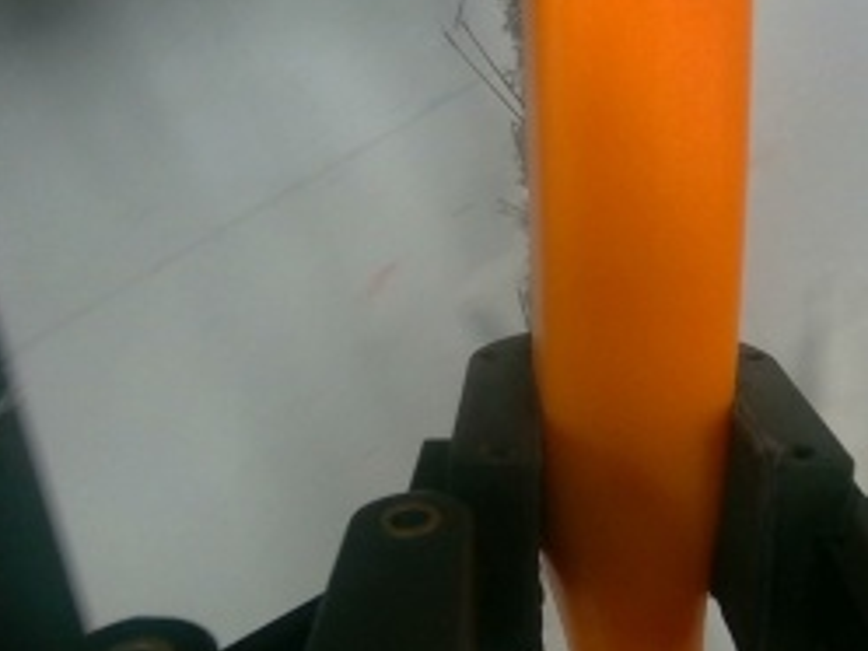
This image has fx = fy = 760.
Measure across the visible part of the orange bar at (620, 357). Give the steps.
True size ≈ 2.2 cm
Edges: (537, 357), (733, 357)
Size in the image = 733 − 537 = 196 px
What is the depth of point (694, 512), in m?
0.087
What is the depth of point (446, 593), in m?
0.061
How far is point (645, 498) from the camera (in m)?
0.085
